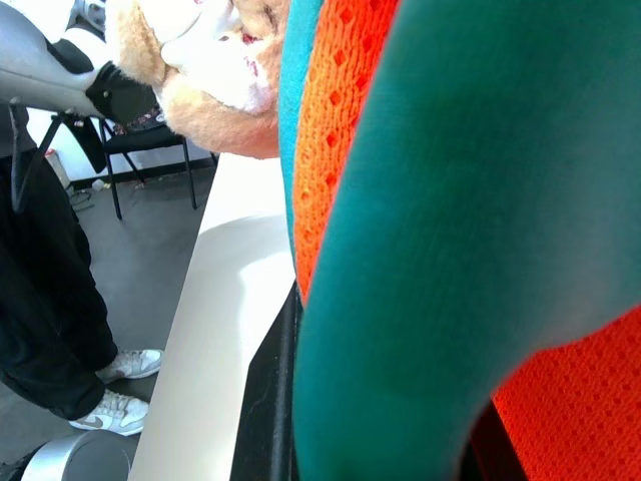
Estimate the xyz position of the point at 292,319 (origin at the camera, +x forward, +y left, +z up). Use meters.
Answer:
(0.069, 0.004, -0.014)

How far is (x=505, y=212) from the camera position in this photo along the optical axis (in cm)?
5.1

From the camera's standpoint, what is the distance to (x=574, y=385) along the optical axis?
0.083 metres

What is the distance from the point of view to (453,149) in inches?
1.91

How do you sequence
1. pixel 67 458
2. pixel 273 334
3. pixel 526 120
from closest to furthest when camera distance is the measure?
1. pixel 526 120
2. pixel 273 334
3. pixel 67 458

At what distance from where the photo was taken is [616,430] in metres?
0.081

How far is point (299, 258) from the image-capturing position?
0.070 meters

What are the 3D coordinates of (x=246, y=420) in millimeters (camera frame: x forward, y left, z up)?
(60, 10, -27)

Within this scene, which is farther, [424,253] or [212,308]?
[212,308]

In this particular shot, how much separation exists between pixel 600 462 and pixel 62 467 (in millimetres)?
330

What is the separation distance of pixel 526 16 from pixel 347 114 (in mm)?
26

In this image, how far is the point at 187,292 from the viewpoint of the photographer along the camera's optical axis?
1.345 ft

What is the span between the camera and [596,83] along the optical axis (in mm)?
49

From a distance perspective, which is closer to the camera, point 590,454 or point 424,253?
point 424,253

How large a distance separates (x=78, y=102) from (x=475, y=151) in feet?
0.975

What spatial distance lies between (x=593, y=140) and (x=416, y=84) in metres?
0.026

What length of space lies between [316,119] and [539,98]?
3.1 centimetres

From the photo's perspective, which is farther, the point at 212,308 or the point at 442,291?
the point at 212,308

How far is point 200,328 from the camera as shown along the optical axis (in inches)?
14.47

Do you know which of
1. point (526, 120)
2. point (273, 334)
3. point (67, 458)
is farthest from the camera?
point (67, 458)

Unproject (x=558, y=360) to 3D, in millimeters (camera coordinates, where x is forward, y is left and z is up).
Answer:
(82, -51, -25)

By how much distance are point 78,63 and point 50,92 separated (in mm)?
27

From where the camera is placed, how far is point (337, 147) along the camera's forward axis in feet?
0.203
